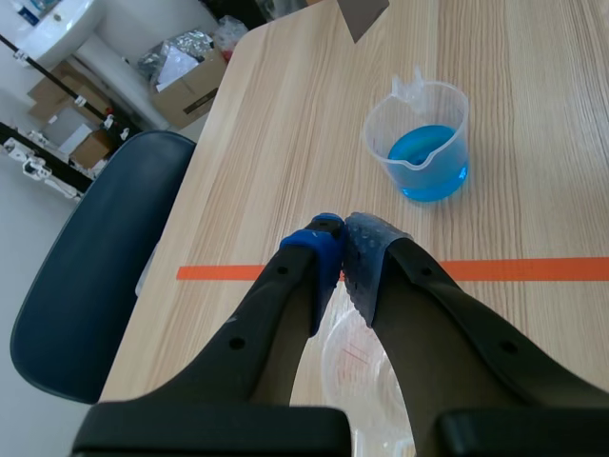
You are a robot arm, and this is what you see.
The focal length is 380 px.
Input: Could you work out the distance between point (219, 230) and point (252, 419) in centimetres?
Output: 48.3 centimetres
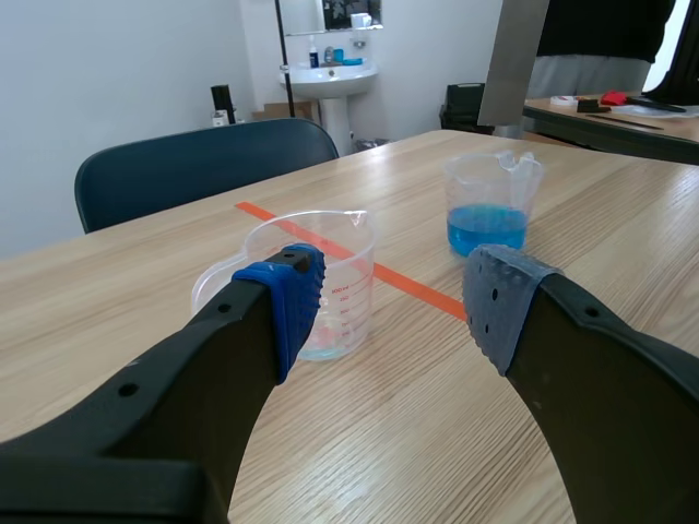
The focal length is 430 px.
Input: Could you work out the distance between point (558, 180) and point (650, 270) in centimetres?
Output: 25.9 centimetres
